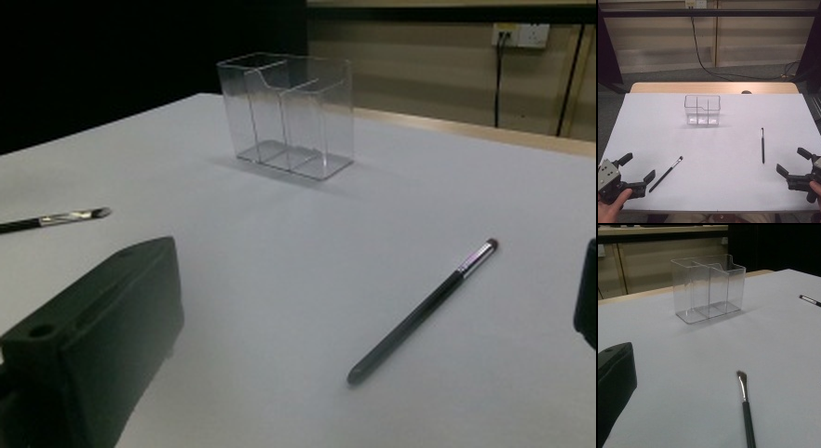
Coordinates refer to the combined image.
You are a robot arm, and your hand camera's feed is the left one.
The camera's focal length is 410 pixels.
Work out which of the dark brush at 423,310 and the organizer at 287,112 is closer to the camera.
the dark brush
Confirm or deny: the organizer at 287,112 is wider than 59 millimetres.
yep
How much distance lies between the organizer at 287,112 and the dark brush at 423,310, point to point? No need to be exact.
224 millimetres
